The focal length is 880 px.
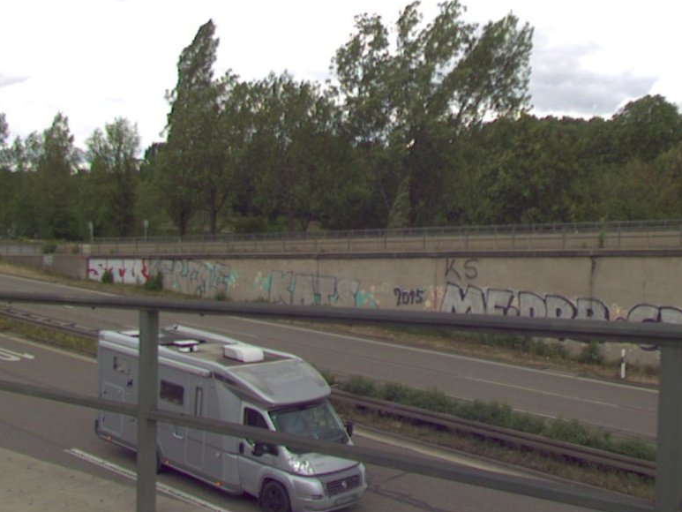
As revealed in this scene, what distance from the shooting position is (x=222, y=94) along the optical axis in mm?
70271

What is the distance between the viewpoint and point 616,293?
3559cm

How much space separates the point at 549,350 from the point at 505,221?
13971 mm

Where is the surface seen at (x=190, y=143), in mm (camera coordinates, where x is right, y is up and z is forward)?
(-11286, 8236, 65805)

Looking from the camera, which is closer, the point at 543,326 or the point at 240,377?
the point at 240,377

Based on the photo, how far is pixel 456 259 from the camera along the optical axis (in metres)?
40.9

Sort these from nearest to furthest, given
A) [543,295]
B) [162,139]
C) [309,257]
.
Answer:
1. [543,295]
2. [309,257]
3. [162,139]

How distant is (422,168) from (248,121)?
13.9 meters

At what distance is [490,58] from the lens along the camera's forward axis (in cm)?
6105

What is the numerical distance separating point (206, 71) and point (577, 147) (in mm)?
39313

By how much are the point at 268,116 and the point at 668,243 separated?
1074 inches

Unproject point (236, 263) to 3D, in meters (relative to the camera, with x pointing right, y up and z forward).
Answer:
(-6.17, -0.42, 52.10)

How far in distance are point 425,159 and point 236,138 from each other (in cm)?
1377

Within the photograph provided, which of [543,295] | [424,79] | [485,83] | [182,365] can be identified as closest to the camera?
[182,365]

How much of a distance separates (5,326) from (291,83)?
95.8 feet

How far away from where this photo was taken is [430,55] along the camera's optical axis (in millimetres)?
58348

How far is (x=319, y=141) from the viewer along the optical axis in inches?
2742

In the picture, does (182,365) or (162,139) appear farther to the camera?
(162,139)

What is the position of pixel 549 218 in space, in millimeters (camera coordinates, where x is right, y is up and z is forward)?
(11435, 2034, 48145)

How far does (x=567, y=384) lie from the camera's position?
32479mm

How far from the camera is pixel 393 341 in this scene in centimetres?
4112

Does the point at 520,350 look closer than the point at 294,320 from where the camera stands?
Yes

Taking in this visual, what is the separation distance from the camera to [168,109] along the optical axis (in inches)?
2675
